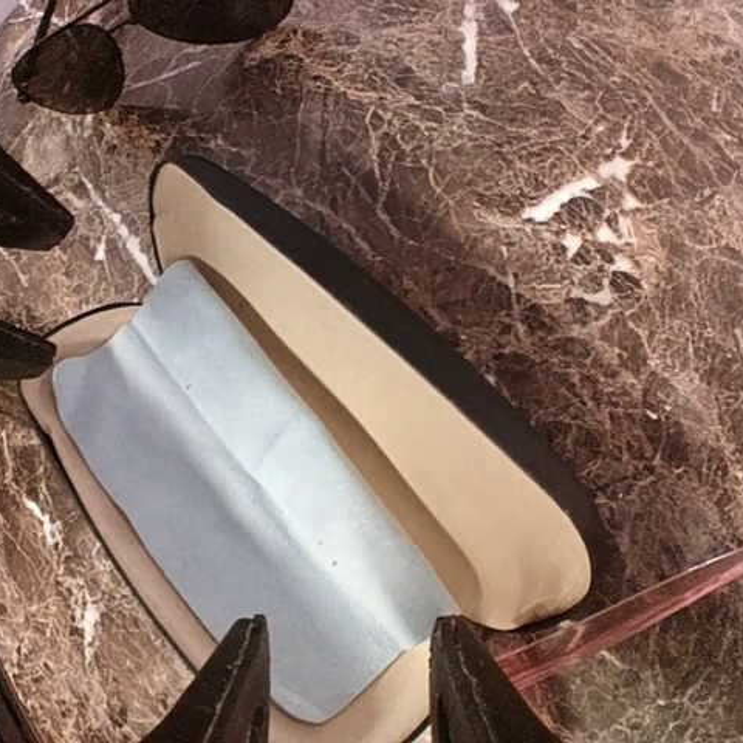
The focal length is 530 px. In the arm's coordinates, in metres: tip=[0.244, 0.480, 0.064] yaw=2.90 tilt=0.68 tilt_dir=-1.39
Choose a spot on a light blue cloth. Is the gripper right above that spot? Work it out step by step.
Light blue cloth: at (240, 494)
Where the gripper would land: (397, 597)
Error right in the image: about -0.046 m
Error up in the image: about 0.027 m
Image right, in the arm's axes = (cos(yaw), sin(yaw)) = (cos(2.90), sin(2.90)) = (-0.971, 0.239)
Image up, in the arm's axes = (-sin(yaw), cos(yaw)) = (-0.239, -0.971)
Move = error right * image right + error up * image up = -0.046 * (-0.971, 0.239) + 0.027 * (-0.239, -0.971) = (0.038, -0.037) m
Target = tip + move = (0.244, 0.480) + (0.038, -0.037) = (0.282, 0.443) m
Distance to move = sqrt(0.038^2 + (-0.037)^2) = 0.053 m
Lined up (within 0.02 m)? 0.053 >= 0.02, so no
